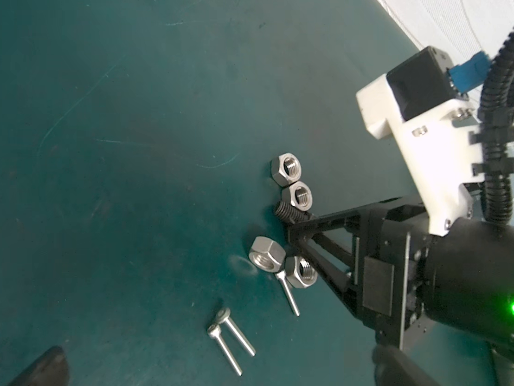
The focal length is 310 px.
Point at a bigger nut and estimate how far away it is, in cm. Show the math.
Position in the image: (266, 254)
Edges: (251, 246), (283, 262)
Size in pixels = sqrt((283 - 251)^2 + (262 - 246)^2) = 36 px
True size ≈ 2.4 cm
Distance = focal length * true size / size in pixels = 310 * 2.4 / 36 = 20.7 cm
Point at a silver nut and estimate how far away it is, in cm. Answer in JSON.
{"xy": [285, 163], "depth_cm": 26.0}
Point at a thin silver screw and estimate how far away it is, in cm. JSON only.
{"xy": [214, 330], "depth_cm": 19.8}
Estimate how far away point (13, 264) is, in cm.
15.6
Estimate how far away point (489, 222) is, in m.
0.154
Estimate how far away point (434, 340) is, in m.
0.314
